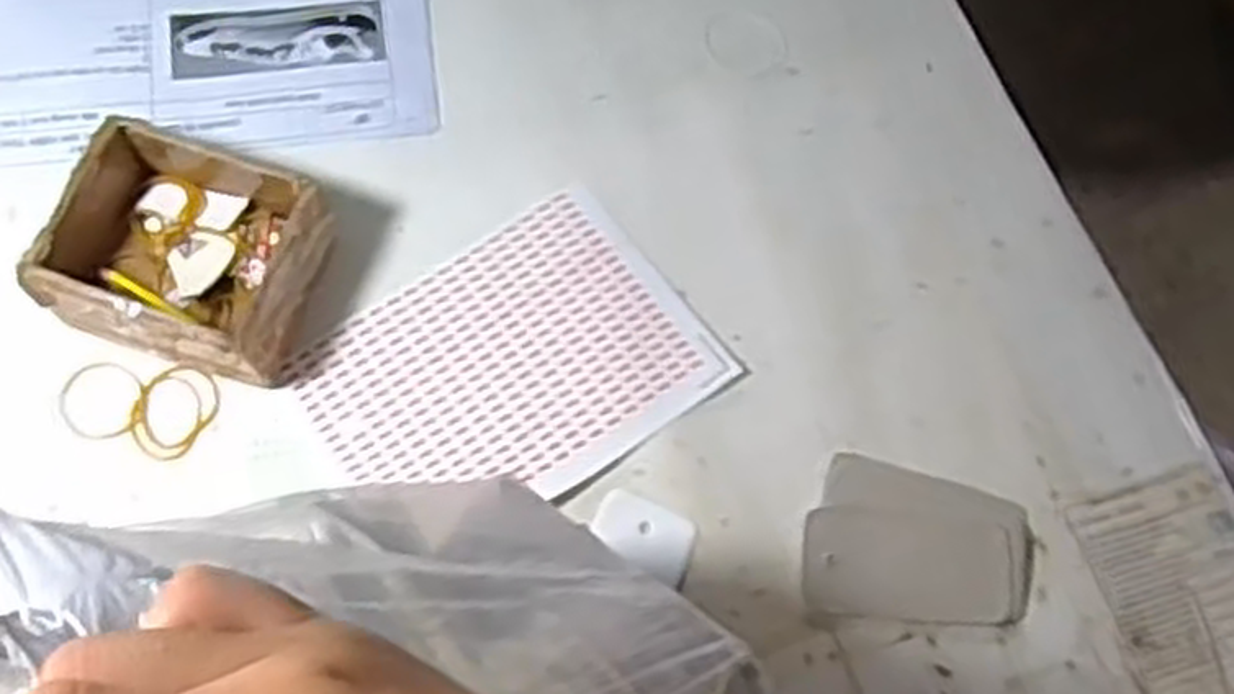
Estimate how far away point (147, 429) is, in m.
0.634
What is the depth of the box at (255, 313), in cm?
63.8
